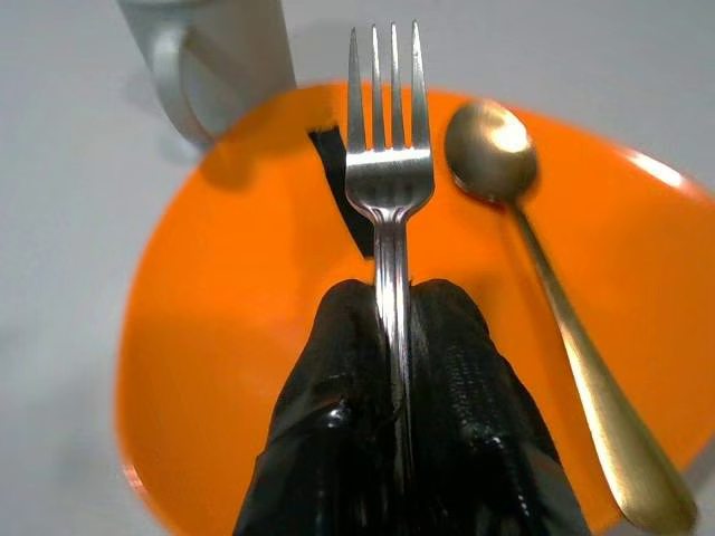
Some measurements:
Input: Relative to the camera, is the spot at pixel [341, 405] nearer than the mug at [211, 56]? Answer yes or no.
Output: Yes
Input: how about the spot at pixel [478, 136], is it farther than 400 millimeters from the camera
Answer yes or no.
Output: No
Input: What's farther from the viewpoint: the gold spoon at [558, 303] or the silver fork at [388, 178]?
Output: The gold spoon
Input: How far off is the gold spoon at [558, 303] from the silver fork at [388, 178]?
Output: 7.7 centimeters
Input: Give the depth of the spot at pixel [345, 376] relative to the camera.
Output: 6.4 centimeters
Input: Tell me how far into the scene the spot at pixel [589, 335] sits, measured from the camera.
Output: 14.3 centimeters
